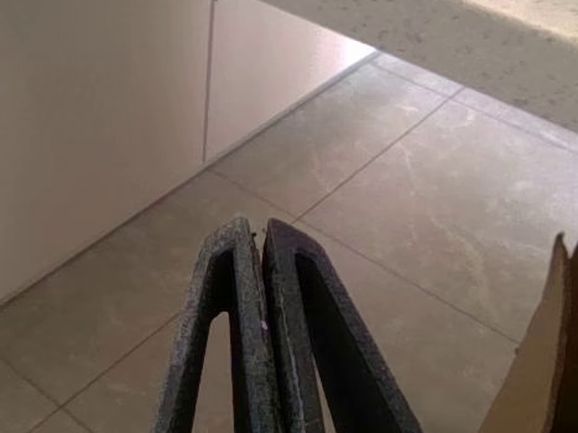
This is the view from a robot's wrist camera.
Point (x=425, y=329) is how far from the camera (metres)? roughly 1.379 metres
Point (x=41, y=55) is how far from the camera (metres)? roughly 1.035 metres
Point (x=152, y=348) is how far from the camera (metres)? roughly 1.262 metres
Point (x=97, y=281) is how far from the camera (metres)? roughly 1.352 metres
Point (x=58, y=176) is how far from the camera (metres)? roughly 1.174 metres
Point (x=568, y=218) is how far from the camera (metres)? roughly 1.640 metres
